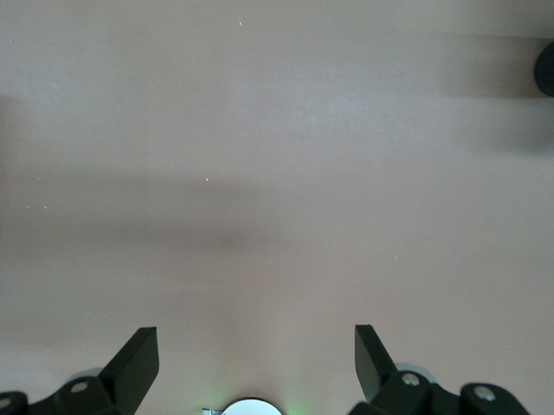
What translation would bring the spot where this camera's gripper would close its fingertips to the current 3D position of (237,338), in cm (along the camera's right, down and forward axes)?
(-7.5, 20.8, 52.4)

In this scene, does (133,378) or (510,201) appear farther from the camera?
(510,201)

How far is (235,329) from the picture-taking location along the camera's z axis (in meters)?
0.68

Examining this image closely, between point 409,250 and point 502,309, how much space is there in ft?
0.77

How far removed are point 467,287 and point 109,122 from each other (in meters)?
0.75

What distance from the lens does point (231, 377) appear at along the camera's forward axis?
70.8cm

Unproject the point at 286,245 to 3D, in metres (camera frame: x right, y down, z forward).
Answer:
(0.013, 0.070, 0.645)

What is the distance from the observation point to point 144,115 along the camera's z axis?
0.60m

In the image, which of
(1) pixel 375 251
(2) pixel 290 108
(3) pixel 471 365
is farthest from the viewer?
(3) pixel 471 365

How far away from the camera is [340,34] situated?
1.858 ft

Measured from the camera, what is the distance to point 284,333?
0.69 metres

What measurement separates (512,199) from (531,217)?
0.05 meters

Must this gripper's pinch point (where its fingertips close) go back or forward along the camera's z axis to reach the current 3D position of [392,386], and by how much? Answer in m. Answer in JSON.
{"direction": "back", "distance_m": 0.061}

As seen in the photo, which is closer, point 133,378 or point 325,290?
point 133,378

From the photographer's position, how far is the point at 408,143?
0.60 metres

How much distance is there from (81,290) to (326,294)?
49.1cm

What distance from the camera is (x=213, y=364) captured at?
27.61 inches

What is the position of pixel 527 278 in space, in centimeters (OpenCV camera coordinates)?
(49.2, 13.9, 65.7)

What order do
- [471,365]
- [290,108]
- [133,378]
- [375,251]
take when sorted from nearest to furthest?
1. [133,378]
2. [290,108]
3. [375,251]
4. [471,365]

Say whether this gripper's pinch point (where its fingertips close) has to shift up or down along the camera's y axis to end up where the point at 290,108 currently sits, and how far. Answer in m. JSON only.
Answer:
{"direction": "up", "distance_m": 0.238}

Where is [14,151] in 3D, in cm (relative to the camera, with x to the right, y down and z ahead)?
(-48.7, -10.5, 61.0)

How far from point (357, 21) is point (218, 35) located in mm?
236

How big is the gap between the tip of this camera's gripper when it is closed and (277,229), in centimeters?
47.5

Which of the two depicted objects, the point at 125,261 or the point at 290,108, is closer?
the point at 290,108

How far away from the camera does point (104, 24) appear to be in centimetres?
56.5

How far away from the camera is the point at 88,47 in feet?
1.88

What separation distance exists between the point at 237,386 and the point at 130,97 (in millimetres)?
616
